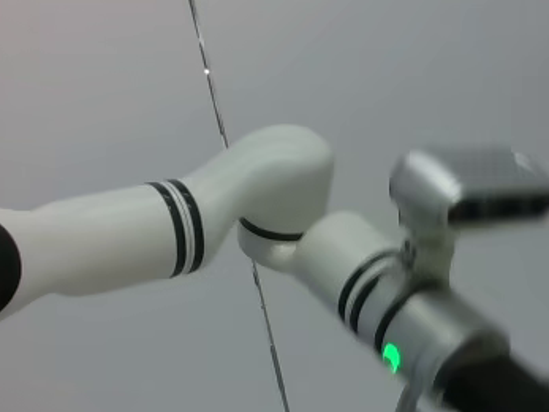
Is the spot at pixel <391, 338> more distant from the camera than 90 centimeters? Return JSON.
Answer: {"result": false}
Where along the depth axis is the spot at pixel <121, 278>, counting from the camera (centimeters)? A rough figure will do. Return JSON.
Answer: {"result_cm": 56}
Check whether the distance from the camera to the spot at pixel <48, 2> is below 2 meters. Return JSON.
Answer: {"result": true}
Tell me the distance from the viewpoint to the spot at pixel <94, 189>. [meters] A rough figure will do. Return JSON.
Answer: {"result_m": 0.90}
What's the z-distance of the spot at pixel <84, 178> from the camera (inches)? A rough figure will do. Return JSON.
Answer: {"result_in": 35}
